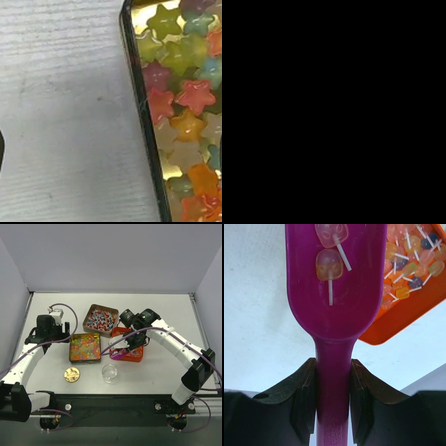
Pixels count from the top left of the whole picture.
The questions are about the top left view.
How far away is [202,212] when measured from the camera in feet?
0.892

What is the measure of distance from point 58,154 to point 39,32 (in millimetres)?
75

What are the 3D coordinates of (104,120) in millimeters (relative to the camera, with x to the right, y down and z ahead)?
(-4, 5, 278)

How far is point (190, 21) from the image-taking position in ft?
0.867

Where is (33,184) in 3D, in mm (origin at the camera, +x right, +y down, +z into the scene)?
(-48, 45, 281)

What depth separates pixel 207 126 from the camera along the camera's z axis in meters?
0.272

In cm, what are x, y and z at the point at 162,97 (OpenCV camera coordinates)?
(3.1, -0.8, 26.8)

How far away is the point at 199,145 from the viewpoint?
27.2 cm

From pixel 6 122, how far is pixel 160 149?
0.095 meters

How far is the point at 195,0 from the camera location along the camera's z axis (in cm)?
26.2

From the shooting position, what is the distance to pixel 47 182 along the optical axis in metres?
0.281

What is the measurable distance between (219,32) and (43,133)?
123 mm

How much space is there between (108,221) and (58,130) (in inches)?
2.58

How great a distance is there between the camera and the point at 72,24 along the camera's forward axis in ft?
0.888

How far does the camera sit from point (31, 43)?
27.1 centimetres

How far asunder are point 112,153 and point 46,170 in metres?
0.042

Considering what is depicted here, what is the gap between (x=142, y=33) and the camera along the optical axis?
0.866ft

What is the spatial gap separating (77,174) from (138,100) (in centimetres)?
7.6
